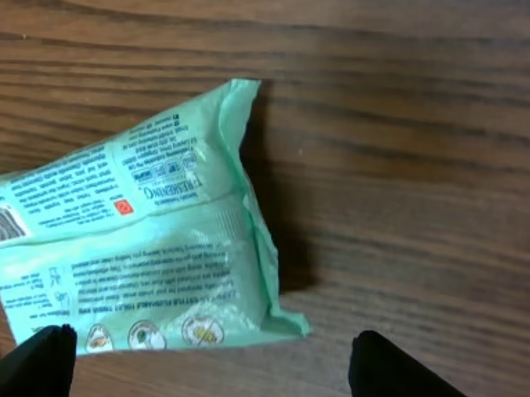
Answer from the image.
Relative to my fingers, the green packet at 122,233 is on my left.
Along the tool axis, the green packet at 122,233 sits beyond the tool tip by 0.05 m.
